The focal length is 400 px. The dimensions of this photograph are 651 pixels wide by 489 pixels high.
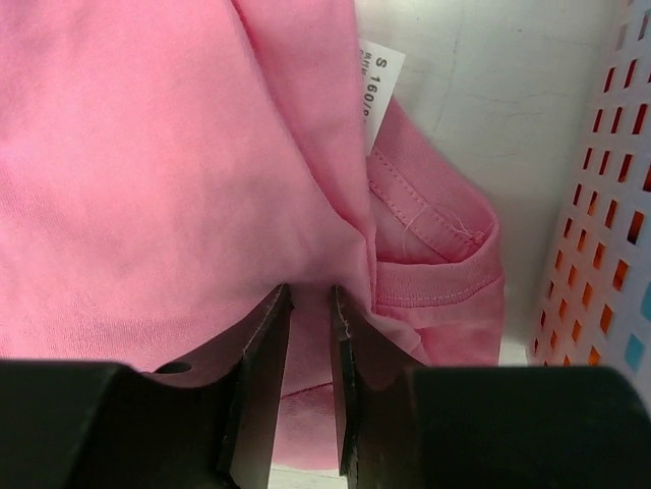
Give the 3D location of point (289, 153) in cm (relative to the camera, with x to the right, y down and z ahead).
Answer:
(-1.2, -3.1, 12.9)

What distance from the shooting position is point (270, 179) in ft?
0.430

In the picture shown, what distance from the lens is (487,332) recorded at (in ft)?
0.454

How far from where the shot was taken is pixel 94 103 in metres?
0.126

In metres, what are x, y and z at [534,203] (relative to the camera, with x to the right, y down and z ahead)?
(0.072, -0.016, 0.137)

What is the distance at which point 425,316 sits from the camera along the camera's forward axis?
0.137m

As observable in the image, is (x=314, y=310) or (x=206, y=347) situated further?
(x=314, y=310)

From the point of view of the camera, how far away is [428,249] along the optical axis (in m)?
0.138

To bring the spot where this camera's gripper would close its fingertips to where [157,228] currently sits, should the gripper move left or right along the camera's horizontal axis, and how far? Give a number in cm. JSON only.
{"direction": "left", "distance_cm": 5.2}

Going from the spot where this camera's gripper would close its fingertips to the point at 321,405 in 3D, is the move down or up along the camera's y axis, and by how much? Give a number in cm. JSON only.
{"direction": "down", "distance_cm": 4.3}

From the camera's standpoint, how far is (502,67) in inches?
4.88

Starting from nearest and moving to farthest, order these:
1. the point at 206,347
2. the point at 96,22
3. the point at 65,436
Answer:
the point at 65,436 < the point at 206,347 < the point at 96,22

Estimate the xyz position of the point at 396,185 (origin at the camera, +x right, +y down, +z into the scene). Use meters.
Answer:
(0.024, -0.022, 0.135)

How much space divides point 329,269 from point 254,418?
59mm

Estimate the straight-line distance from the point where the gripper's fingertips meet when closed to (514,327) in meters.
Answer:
0.080

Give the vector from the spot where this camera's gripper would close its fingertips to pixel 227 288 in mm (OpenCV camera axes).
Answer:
(-29, -3, -7)

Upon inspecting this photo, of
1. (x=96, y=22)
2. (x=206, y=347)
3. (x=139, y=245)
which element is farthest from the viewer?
(x=139, y=245)

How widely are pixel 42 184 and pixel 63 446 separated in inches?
5.16

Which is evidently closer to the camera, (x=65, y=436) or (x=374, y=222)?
(x=65, y=436)

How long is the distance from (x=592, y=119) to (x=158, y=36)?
13.3 centimetres

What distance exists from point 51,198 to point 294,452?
131 mm

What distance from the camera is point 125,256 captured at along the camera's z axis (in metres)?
0.140

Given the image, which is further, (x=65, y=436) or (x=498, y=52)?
(x=498, y=52)

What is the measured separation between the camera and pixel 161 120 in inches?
5.01

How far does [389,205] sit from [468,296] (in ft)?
0.135

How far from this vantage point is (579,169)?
4.85 inches

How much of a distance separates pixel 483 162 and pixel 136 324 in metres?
0.136
